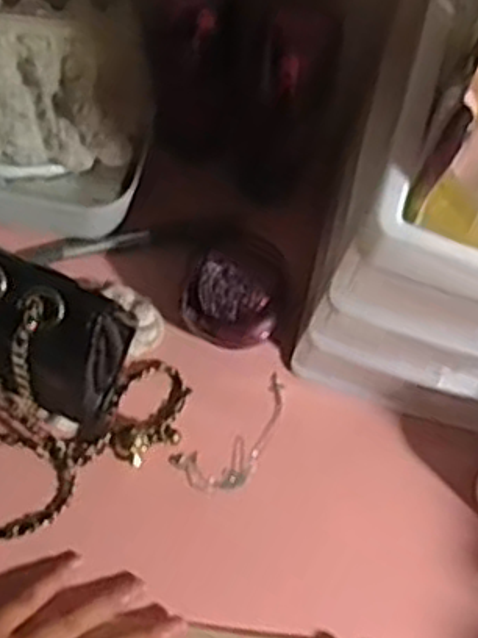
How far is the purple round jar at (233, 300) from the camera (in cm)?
56.0
